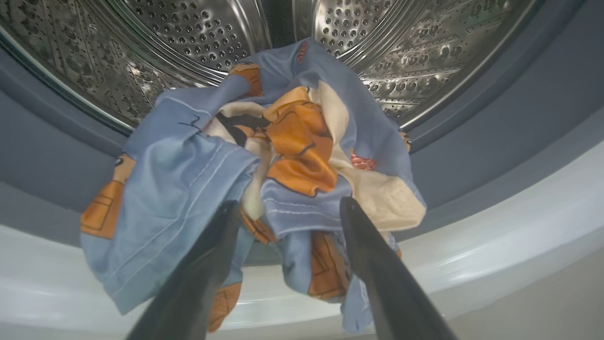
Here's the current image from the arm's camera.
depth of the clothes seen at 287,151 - 0.117 m.
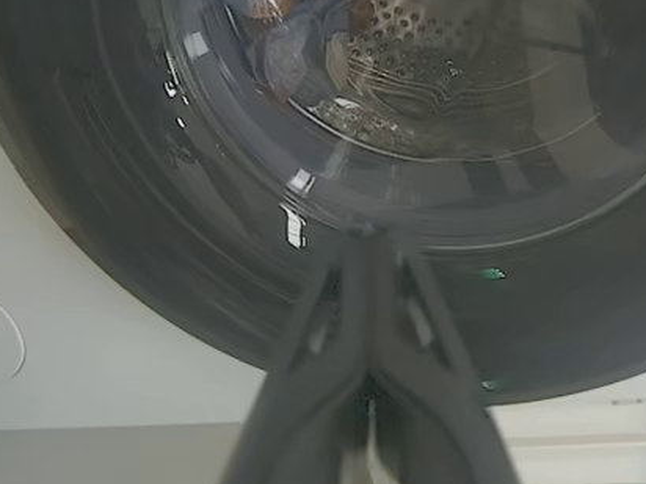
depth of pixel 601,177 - 0.411 m.
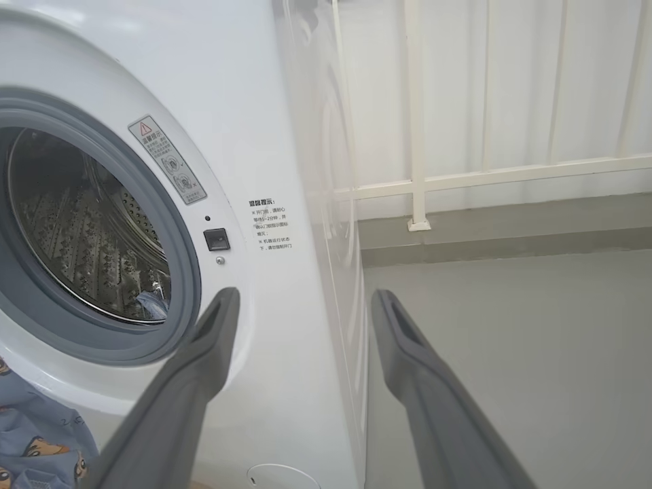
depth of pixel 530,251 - 1.090 m.
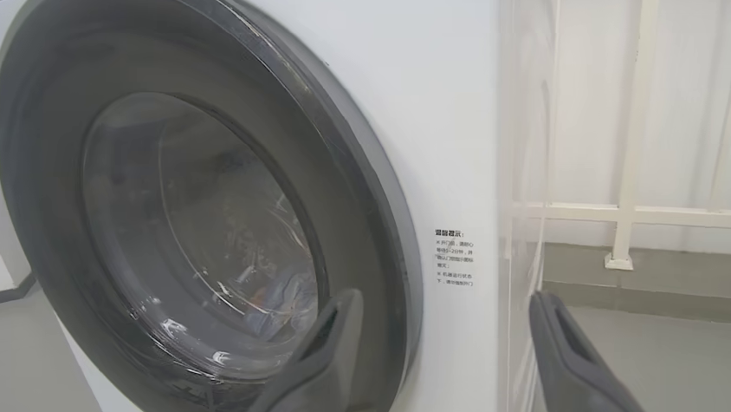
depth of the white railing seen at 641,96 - 1.015 m.
